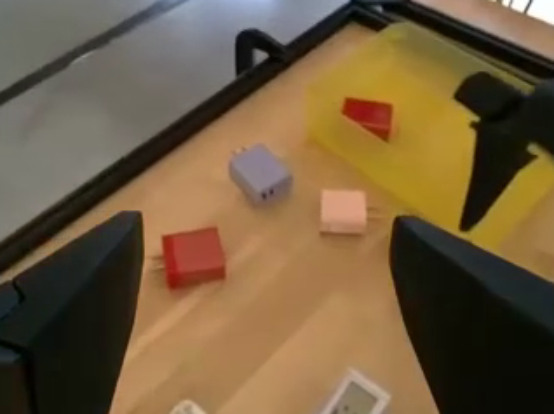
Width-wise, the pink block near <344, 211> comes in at 46 mm.
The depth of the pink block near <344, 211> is 553 mm.
